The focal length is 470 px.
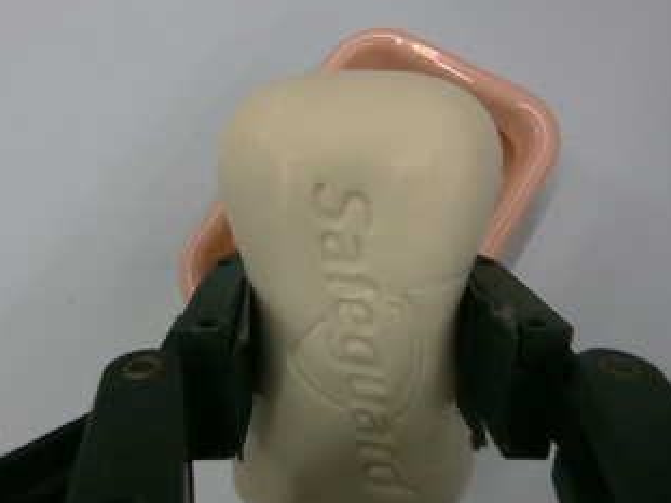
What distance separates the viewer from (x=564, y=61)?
20.1cm

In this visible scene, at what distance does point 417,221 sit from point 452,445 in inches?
1.72

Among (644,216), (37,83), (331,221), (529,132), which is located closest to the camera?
(331,221)

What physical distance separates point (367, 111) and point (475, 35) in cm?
16.6

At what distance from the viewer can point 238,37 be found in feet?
0.714

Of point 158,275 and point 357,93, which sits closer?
point 357,93

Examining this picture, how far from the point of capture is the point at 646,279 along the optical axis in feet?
0.572

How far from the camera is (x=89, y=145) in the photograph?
209mm

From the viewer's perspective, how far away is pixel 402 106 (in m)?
0.071

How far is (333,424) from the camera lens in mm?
78

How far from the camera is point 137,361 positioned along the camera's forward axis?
2.66 inches

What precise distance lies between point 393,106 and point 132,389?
5.5 centimetres

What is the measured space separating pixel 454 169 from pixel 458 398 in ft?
0.141

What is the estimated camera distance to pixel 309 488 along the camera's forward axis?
82 mm

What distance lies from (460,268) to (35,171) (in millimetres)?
208

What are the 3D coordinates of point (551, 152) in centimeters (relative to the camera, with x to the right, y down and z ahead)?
(6.8, -3.1, 15.1)

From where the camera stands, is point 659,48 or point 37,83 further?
point 37,83

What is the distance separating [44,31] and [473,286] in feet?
0.834

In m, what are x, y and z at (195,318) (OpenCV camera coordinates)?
(-0.022, 0.011, 0.073)

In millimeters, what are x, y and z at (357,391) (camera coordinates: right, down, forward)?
(3, 23, 76)

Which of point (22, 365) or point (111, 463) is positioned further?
point (22, 365)

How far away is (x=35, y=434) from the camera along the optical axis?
0.176 metres

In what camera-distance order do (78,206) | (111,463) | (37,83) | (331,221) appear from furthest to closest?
(37,83) > (78,206) > (331,221) > (111,463)
